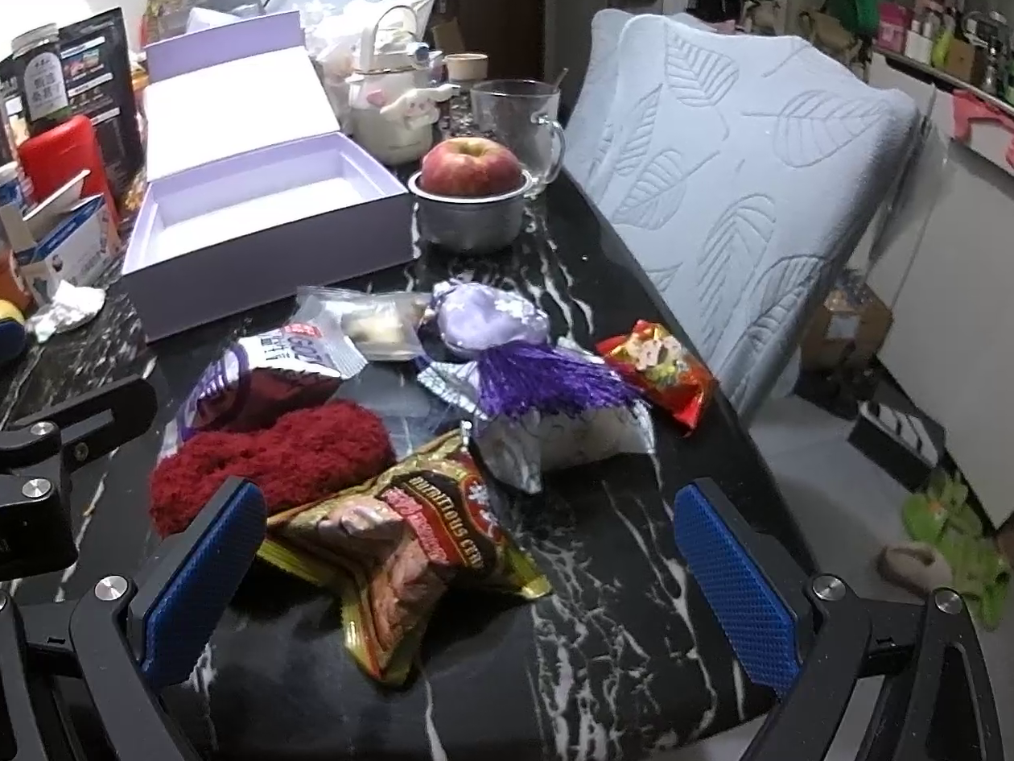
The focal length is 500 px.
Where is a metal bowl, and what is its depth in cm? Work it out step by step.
Location: (464, 225)
Edge pixels: (417, 213), (523, 213)
Size in pixels = 523 - 417 = 106 px
Physical size: about 8.1 cm
Distance from the camera = focal length * physical size / size in pixels = 500 * 8.1 / 106 = 38.2 cm
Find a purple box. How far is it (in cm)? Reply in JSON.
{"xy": [272, 247], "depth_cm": 32.6}
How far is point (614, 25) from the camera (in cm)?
90.1
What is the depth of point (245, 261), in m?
0.321
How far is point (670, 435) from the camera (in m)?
0.246
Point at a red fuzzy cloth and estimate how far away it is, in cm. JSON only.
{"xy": [321, 451], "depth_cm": 18.3}
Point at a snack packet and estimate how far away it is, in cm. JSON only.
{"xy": [648, 356], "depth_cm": 24.9}
